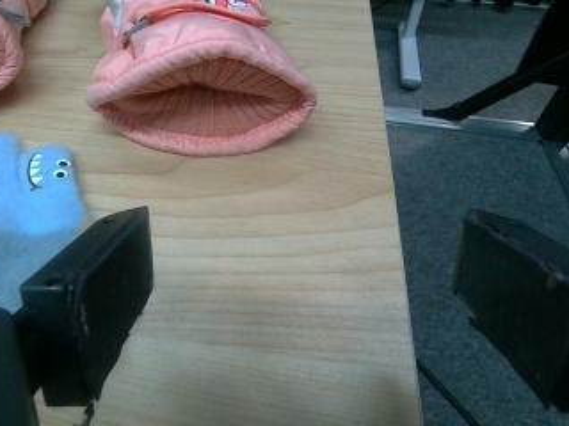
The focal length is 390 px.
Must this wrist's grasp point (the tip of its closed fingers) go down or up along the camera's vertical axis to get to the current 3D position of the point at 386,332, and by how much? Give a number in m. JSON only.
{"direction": "down", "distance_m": 0.030}

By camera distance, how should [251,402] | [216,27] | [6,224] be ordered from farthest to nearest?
[216,27] > [6,224] > [251,402]

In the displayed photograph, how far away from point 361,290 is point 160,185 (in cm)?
9.3

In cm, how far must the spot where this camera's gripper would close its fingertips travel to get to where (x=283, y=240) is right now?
3.4

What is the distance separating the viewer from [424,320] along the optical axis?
2.643ft

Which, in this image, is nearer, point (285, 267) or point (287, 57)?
point (285, 267)

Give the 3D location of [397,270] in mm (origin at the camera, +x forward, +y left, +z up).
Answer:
(142, -41, -21)

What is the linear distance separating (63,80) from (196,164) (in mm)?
111

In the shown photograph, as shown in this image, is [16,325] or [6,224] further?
[6,224]

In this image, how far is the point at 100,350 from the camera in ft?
0.221

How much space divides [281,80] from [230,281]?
3.43 inches

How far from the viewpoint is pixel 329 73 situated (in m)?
0.234

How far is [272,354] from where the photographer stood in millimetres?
117

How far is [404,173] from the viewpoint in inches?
43.12

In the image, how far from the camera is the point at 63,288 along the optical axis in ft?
0.193

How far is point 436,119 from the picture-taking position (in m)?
1.261

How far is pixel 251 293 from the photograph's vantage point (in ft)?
0.428

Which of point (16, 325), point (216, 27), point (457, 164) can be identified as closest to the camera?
point (16, 325)

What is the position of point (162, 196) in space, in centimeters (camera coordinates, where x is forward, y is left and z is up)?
(15.8, 5.1, 0.7)

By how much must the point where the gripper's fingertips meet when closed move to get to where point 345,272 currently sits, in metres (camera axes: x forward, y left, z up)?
(0.026, -0.019, -0.013)

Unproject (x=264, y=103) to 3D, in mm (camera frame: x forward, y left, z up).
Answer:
(175, 9, 50)

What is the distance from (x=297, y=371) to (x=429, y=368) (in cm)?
72.6

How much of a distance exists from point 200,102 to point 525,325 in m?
0.146

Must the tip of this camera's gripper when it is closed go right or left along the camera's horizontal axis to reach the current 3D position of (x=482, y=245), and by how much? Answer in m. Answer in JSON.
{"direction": "right", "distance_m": 0.041}

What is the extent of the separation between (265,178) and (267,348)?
7.6 cm

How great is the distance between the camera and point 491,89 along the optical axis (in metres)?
1.180
